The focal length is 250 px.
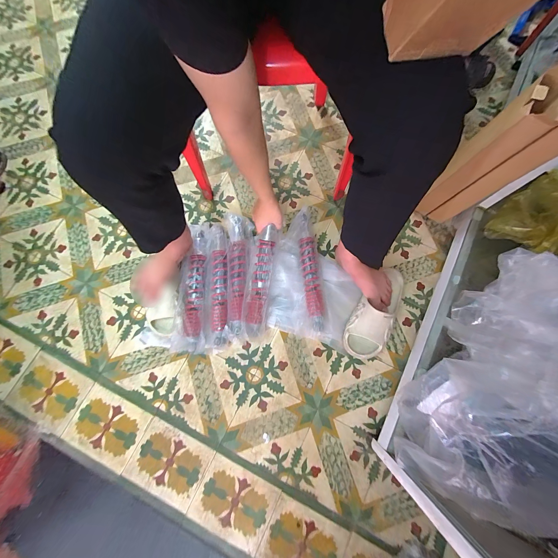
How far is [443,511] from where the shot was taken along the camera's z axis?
0.376m

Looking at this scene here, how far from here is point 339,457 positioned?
2.192 ft

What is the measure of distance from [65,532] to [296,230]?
98.5cm

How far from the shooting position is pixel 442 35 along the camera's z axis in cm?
25.1

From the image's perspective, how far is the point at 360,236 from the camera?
60.6cm

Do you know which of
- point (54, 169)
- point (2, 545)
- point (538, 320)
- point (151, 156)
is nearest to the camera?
point (151, 156)

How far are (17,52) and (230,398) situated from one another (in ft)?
5.064

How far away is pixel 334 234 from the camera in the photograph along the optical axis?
81.7 centimetres

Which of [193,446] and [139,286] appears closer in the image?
[193,446]

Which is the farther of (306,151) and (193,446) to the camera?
(306,151)

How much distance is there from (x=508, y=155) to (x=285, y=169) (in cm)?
58.9

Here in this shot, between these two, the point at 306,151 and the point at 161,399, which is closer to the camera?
the point at 161,399

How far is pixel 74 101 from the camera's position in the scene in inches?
11.88

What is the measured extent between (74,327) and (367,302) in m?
0.861

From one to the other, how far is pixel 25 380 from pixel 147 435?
15.26 inches

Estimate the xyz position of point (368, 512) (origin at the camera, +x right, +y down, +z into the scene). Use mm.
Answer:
(228, 596, 639)

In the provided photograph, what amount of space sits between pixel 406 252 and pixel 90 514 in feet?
3.689

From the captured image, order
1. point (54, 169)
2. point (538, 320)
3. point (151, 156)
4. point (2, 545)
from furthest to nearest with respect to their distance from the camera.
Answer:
point (54, 169)
point (2, 545)
point (538, 320)
point (151, 156)

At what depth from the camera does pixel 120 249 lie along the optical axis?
801 millimetres

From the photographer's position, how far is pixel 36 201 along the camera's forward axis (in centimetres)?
83.8

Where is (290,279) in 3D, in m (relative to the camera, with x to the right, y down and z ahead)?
(0.035, 0.001, 0.766)

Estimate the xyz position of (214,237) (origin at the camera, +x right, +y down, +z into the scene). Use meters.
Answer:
(-0.200, -0.127, 0.769)

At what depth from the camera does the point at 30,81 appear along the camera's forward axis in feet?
3.122
